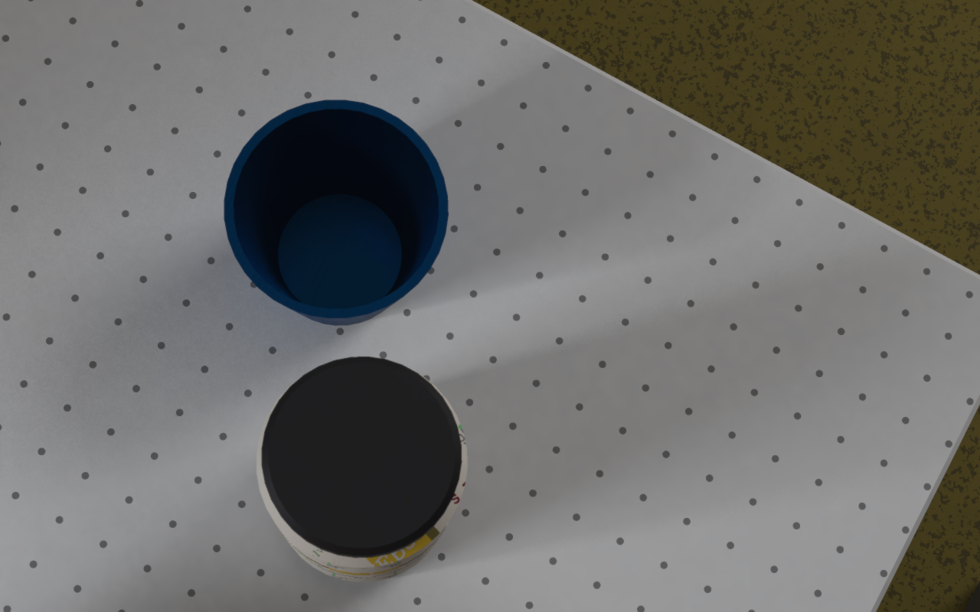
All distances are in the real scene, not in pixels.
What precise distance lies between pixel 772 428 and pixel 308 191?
18.1 cm

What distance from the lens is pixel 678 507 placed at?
0.704 metres

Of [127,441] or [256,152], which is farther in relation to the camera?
[127,441]

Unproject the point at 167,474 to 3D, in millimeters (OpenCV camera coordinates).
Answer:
(-110, 57, 696)

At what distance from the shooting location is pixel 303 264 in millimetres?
707

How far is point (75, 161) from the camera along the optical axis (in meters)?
0.713

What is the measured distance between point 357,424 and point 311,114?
0.403 feet

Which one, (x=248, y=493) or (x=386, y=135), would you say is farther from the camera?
(x=248, y=493)

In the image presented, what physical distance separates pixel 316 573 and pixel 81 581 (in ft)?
0.259

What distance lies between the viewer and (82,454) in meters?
0.696

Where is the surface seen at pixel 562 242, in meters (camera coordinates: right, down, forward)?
(0.025, -0.022, 0.718)

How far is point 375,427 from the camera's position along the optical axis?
564 mm

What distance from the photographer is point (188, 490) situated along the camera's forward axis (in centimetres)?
69.6

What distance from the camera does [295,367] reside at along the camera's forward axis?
70.5cm

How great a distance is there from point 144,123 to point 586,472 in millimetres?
197

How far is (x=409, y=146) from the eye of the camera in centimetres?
64.5
